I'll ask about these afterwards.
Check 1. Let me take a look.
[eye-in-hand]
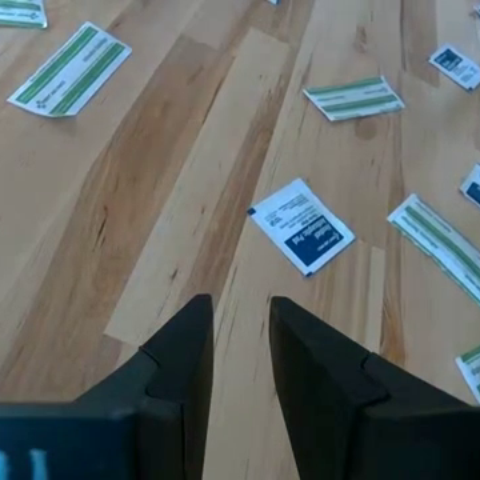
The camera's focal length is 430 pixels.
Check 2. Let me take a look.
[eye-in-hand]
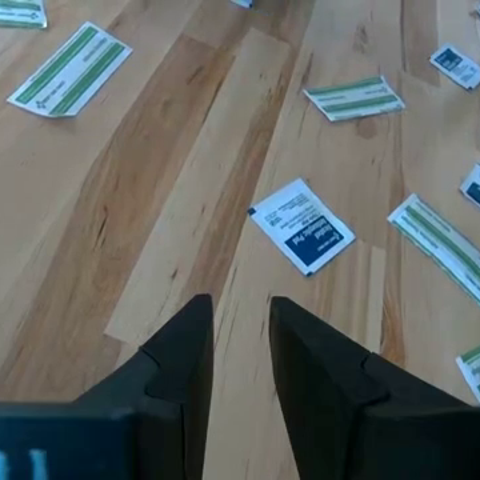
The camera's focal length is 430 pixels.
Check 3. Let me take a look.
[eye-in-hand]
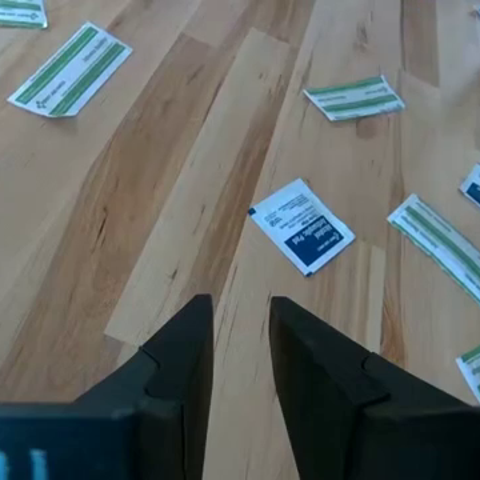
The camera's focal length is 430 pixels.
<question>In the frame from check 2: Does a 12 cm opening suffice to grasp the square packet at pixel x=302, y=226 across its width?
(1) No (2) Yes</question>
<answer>(2)</answer>
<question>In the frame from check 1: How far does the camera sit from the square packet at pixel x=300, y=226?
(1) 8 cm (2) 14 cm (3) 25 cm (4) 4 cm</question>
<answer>(3)</answer>
